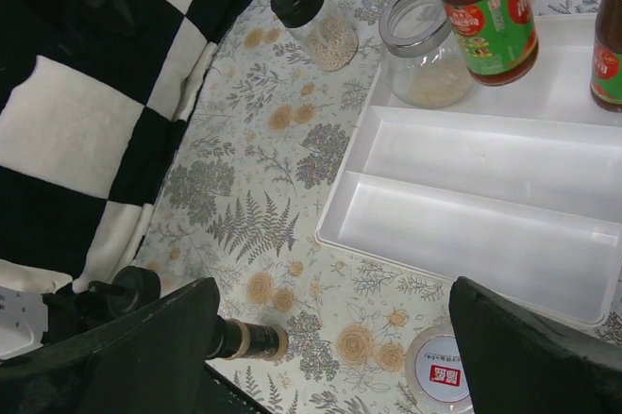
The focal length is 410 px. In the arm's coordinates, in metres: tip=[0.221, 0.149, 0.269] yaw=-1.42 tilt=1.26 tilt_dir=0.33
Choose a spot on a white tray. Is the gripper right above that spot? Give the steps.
White tray: pixel (487, 190)
Going straight down, the gripper lands at: (478, 336)
Offset right in the picture ≈ 0.025 m
Offset up in the picture ≈ 0.137 m
Picture right, in the arm's axes = (cos(yaw), sin(yaw)) = (cos(-1.42), sin(-1.42)) = (0.150, -0.989)
Picture up, in the arm's axes = (-sin(yaw), cos(yaw)) = (0.989, 0.150)
Move = offset right * picture right + offset up * picture up = 0.025 * (0.150, -0.989) + 0.137 * (0.989, 0.150) = (0.139, -0.004) m
Target = tip + move = (0.221, 0.149) + (0.139, -0.004) = (0.360, 0.145) m
Length of the move = sqrt(0.139^2 + (-0.004)^2) = 0.139 m
Lined up (within 0.02 m)? 0.139 >= 0.02, so no
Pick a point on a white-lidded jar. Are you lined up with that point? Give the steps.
White-lidded jar: pixel (434, 367)
Going straight down, the gripper lands at: (478, 336)
Offset right in the picture ≈ -0.013 m
Offset up in the picture ≈ -0.028 m
Picture right, in the arm's axes = (cos(yaw), sin(yaw)) = (cos(-1.42), sin(-1.42)) = (0.150, -0.989)
Picture up, in the arm's axes = (-sin(yaw), cos(yaw)) = (0.989, 0.150)
Move = offset right * picture right + offset up * picture up = -0.013 * (0.150, -0.989) + (-0.028) * (0.989, 0.150) = (-0.030, 0.009) m
Target = tip + move = (0.221, 0.149) + (-0.030, 0.009) = (0.191, 0.158) m
Length of the move = sqrt((-0.030)^2 + 0.009^2) = 0.031 m
Lined up (within 0.02 m)? 0.031 >= 0.02, so no
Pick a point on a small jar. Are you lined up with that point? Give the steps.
Small jar: pixel (423, 65)
Going straight down, the gripper lands at: (478, 336)
Offset right in the picture ≈ -0.007 m
Offset up in the picture ≈ 0.241 m
Picture right, in the arm's axes = (cos(yaw), sin(yaw)) = (cos(-1.42), sin(-1.42)) = (0.150, -0.989)
Picture up, in the arm's axes = (-sin(yaw), cos(yaw)) = (0.989, 0.150)
Move = offset right * picture right + offset up * picture up = -0.007 * (0.150, -0.989) + 0.241 * (0.989, 0.150) = (0.237, 0.043) m
Target = tip + move = (0.221, 0.149) + (0.237, 0.043) = (0.458, 0.192) m
Length of the move = sqrt(0.237^2 + 0.043^2) = 0.241 m
Lined up (within 0.02 m)? 0.241 >= 0.02, so no
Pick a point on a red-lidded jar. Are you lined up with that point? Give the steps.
Red-lidded jar: pixel (493, 23)
Going straight down, the gripper lands at: (478, 336)
Offset right in the picture ≈ 0.062 m
Offset up in the picture ≈ 0.189 m
Picture right, in the arm's axes = (cos(yaw), sin(yaw)) = (cos(-1.42), sin(-1.42)) = (0.150, -0.989)
Picture up, in the arm's axes = (-sin(yaw), cos(yaw)) = (0.989, 0.150)
Move = offset right * picture right + offset up * picture up = 0.062 * (0.150, -0.989) + 0.189 * (0.989, 0.150) = (0.196, -0.033) m
Target = tip + move = (0.221, 0.149) + (0.196, -0.033) = (0.417, 0.116) m
Length of the move = sqrt(0.196^2 + (-0.033)^2) = 0.199 m
Lined up (within 0.02 m)? 0.199 >= 0.02, so no
